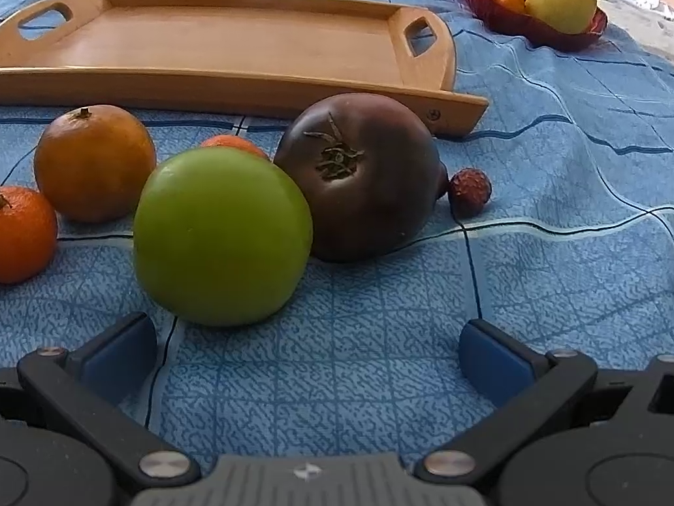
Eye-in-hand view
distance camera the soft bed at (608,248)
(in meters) Depth: 0.181 m.
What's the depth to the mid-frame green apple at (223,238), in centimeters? Somewhere near 13.3 cm.
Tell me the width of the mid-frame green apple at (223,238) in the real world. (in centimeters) Approximately 5.4 cm.
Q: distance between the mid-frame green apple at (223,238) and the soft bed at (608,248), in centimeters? Straight line: 16.0 cm.
